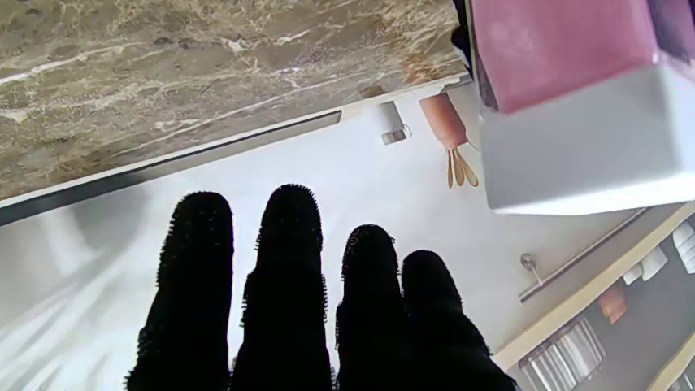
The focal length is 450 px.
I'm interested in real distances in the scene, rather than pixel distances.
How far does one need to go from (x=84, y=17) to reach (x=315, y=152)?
0.439m

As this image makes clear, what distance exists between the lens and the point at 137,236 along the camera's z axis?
0.571m

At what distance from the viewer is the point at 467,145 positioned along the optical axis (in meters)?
0.797

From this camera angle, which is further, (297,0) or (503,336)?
(503,336)

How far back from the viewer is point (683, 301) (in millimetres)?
857

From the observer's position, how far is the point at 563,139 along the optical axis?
5.04 inches

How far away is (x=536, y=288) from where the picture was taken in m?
0.741

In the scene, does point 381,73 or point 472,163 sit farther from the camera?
point 472,163

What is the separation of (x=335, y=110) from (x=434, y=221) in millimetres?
249

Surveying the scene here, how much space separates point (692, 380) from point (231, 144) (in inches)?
36.84

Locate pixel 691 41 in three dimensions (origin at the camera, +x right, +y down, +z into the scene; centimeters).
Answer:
(10.2, -4.6, 12.2)

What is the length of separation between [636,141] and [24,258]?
602 millimetres

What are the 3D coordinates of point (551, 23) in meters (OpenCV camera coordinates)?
(0.061, -0.052, 0.127)

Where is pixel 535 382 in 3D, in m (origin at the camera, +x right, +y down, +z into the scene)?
(0.296, 0.294, 0.683)

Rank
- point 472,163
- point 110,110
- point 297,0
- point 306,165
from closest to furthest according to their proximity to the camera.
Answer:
point 297,0, point 110,110, point 306,165, point 472,163

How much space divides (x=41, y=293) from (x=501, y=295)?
0.621m

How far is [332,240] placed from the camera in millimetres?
654

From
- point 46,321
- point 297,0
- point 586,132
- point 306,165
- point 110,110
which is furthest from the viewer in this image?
point 306,165

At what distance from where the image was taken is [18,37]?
259 mm

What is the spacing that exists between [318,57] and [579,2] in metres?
0.335

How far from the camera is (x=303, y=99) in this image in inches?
20.68

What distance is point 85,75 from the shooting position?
31.6 centimetres

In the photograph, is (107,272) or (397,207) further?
(397,207)
